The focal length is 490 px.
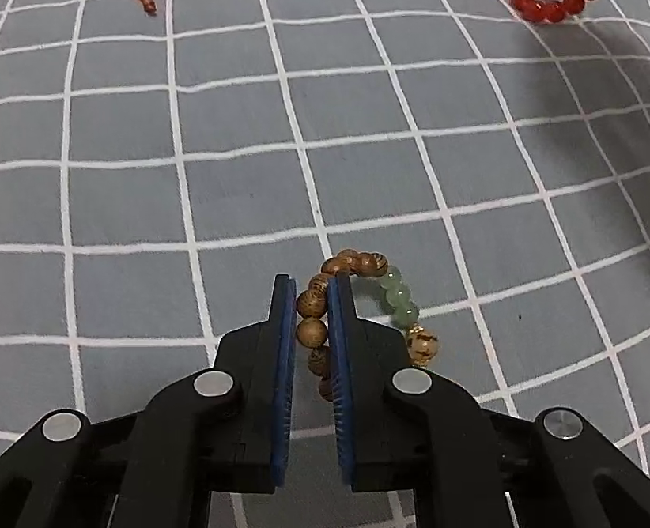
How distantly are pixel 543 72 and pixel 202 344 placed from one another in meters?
0.208

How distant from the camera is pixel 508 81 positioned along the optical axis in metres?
0.214

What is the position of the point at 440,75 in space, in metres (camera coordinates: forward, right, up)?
(0.210, 0.055, 0.086)

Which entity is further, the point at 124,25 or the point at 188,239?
the point at 124,25

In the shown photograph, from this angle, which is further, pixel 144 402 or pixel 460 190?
pixel 460 190

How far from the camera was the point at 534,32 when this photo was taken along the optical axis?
23.3 cm

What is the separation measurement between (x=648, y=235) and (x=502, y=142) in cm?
8.7

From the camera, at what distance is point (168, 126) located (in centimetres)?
18.8

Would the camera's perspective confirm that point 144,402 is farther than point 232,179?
No

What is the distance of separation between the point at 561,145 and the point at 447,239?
0.268 feet

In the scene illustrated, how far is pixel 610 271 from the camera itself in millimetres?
185

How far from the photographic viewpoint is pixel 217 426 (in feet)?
0.249

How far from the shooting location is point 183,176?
0.598ft

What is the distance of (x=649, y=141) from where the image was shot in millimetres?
215

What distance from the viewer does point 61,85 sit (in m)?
0.187

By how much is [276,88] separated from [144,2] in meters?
0.093

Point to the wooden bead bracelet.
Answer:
[368, 312]

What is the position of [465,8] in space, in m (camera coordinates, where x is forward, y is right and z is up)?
(0.234, 0.080, 0.138)
